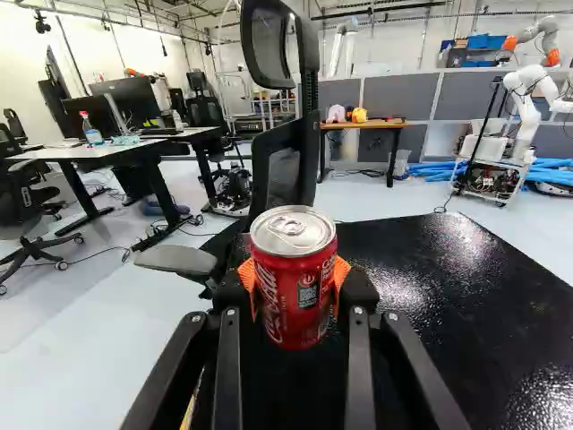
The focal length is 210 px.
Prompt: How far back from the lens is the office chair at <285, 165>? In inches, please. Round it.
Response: 22 inches

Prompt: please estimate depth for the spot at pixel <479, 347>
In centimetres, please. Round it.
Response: 22 centimetres

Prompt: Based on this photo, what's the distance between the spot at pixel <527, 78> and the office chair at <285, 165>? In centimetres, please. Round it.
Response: 242 centimetres

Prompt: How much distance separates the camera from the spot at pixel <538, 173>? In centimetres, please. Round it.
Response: 229 centimetres

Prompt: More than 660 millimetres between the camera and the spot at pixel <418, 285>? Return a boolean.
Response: false

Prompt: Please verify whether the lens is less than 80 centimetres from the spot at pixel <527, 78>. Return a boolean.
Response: false

